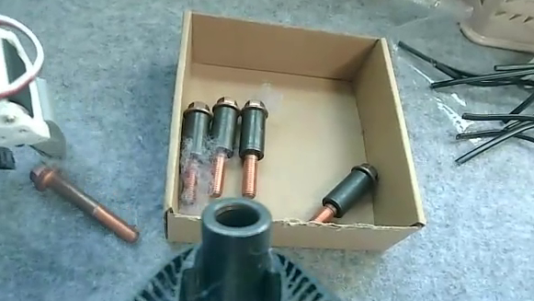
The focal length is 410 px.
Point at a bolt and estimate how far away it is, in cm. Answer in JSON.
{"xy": [46, 178], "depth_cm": 25.4}
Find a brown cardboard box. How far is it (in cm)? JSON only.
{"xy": [338, 120], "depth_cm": 33.4}
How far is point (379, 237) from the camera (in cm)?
25.8
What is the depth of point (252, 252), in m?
0.109
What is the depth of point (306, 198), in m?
0.296
